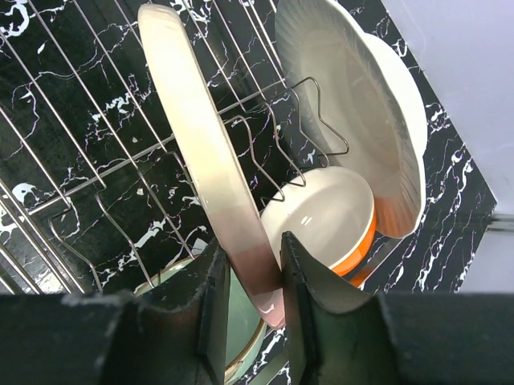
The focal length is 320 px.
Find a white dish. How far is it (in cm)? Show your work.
Position in the image: (188, 104)
Endpoints: (190, 174), (236, 156)
Size in the image = sqrt((236 - 190)^2 + (174 - 156)^2) = 49 px
Real size: about 1.7 cm
Depth = focal length * real size / size in the image = 320 * 1.7 / 49 = 11.1 cm
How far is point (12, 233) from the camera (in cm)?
24.9
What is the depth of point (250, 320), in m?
0.237
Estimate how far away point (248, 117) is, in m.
0.354
